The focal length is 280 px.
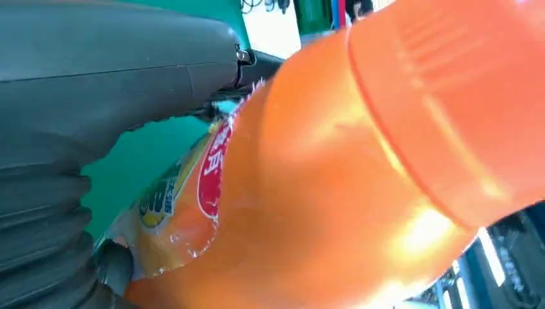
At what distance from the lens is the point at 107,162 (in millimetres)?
344

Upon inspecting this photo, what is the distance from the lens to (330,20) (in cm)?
219.8

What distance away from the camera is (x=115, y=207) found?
1.148ft
